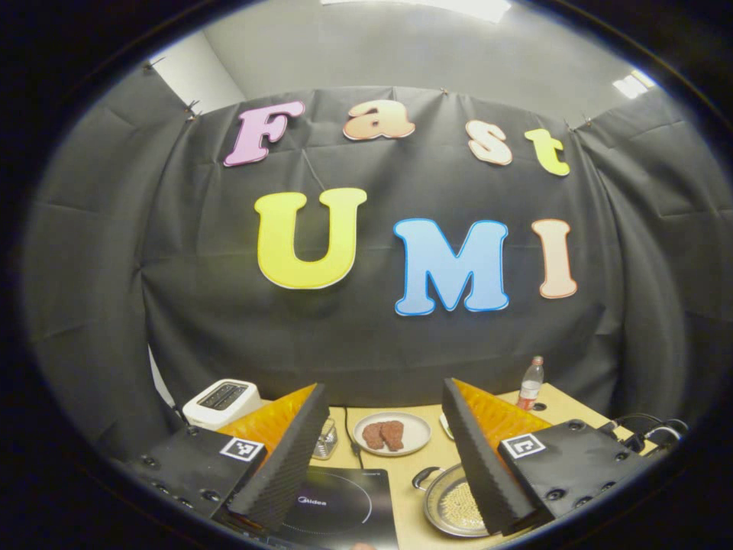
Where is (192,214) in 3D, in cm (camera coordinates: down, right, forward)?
(-25.0, -64.1, 69.8)

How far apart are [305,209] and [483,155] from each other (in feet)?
2.201

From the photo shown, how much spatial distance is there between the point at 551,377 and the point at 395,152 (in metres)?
1.123

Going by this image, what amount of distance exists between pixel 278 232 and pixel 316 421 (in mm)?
670

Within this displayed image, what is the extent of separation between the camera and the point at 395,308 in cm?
68.1

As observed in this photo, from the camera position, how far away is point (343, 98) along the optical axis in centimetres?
75.4

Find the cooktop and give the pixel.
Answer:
(341,504)

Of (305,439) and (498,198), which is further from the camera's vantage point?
(498,198)

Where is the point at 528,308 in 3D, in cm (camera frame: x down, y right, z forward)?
(12.7, 53.2, 66.7)

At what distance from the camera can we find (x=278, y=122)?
0.751 m

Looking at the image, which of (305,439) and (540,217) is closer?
(305,439)

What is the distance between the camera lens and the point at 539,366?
0.527 m

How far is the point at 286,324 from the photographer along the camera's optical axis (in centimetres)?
69.1

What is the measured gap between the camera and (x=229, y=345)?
0.702m

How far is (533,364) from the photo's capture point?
539 millimetres

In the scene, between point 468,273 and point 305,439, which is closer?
point 305,439

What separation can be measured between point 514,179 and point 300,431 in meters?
0.957

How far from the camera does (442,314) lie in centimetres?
67.5
